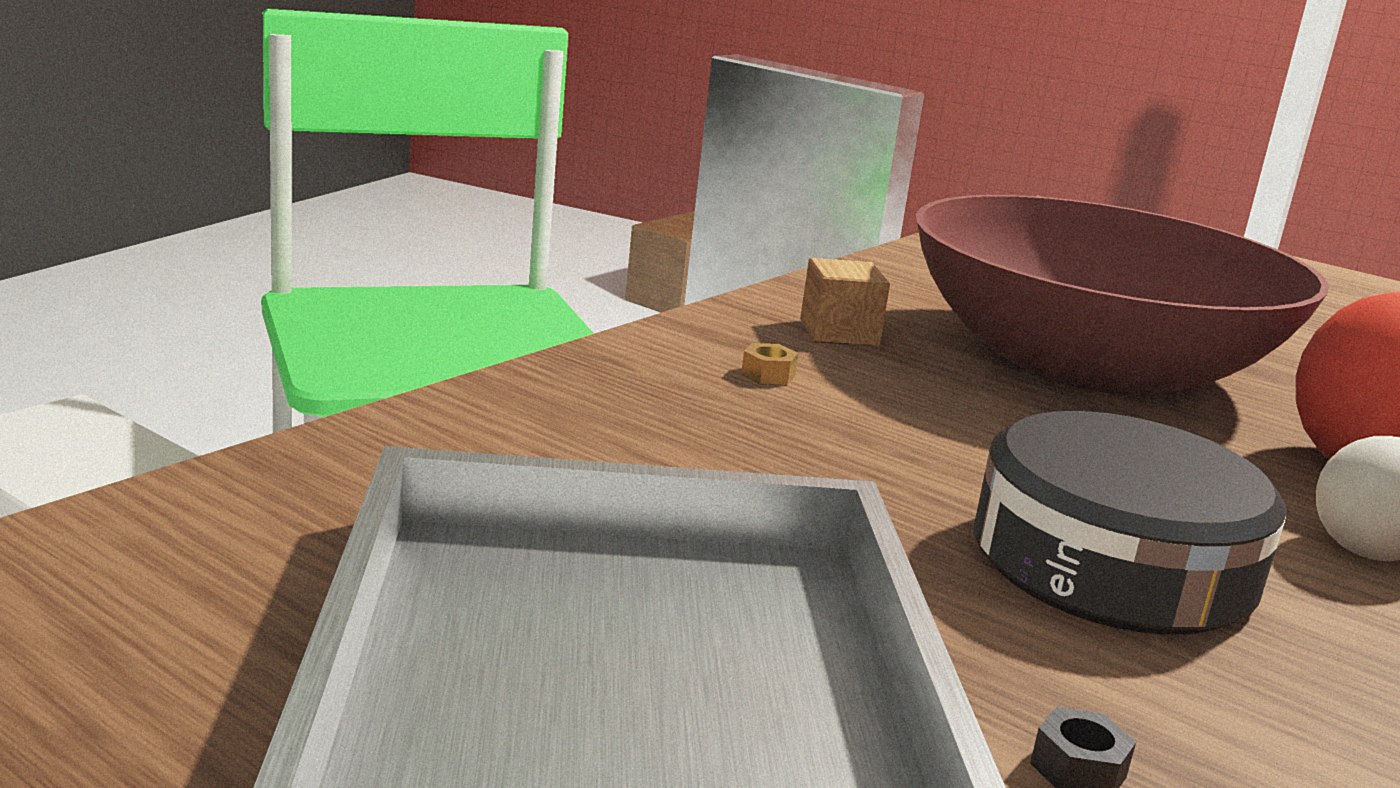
Which one is farther, camera-wise: the point at (534, 228) or the cube @ (844, 302)?
Options: the point at (534, 228) | the cube @ (844, 302)
the point at (534, 228)
Out of the can @ (1128, 521) and the nut @ (1082, 750), which one is the farther away?
Options: the nut | the can
the can
If I drew a straight line from the cube @ (844, 302) to the bowl @ (1119, 263), how long would it be?
Options: 360 millimetres | 160 millimetres | 240 millimetres
160 millimetres
What is the range offset of the bowl @ (1119, 263) behind the point at (385, 583)?
Options: 591 millimetres | 296 millimetres
296 millimetres
